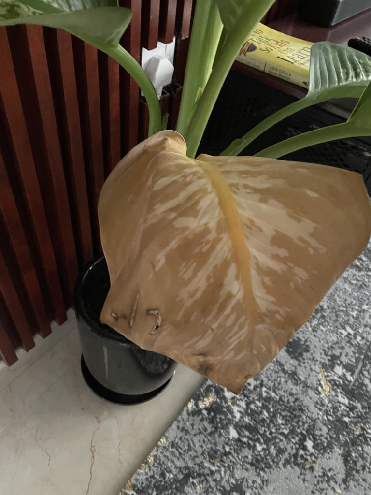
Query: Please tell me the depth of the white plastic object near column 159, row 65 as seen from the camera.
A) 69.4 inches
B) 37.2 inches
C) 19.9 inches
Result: B
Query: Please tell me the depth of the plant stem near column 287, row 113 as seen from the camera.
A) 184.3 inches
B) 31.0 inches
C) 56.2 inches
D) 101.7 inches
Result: B
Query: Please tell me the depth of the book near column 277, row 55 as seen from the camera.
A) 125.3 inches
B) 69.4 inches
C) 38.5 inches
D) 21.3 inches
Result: C
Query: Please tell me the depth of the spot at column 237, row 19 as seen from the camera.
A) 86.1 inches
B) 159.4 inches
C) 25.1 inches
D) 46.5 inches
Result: C
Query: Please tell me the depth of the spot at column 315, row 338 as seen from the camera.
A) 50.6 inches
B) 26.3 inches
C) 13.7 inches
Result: A
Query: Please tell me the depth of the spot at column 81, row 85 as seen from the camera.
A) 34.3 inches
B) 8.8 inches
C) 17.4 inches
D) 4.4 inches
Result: A
